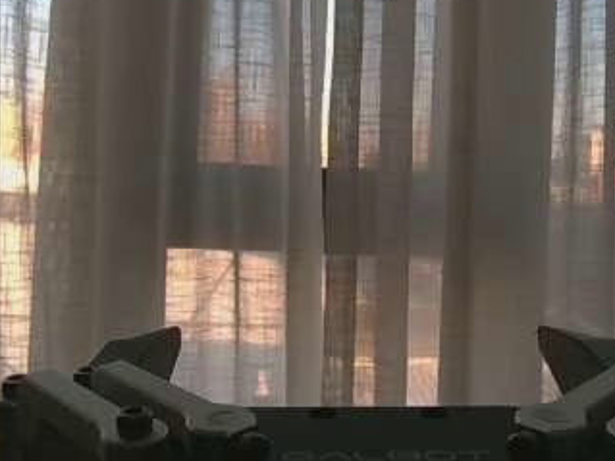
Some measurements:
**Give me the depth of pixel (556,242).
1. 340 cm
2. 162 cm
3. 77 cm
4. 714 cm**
2.

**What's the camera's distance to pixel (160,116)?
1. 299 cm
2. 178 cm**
2.

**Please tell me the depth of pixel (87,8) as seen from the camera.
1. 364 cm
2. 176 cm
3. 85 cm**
2.

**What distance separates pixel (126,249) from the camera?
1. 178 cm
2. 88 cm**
1.

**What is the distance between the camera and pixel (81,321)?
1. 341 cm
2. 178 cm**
2.

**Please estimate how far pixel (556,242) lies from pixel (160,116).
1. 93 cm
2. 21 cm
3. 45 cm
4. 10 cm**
1.

